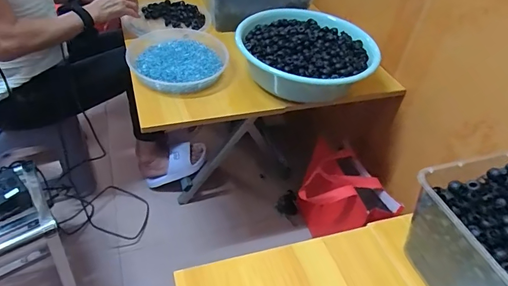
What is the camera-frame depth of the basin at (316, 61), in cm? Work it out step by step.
Opposite edges: (235, 43), (381, 58)
Actual size parallel to the image plane ≈ 32.6 cm
Size in the image = √((381 − 235)² + (58 − 43)²) = 147 px
Focal length ≈ 380 px
Depth = focal length × actual size ÷ size in the image = 380 × 32.6 ÷ 147 = 84.3 cm
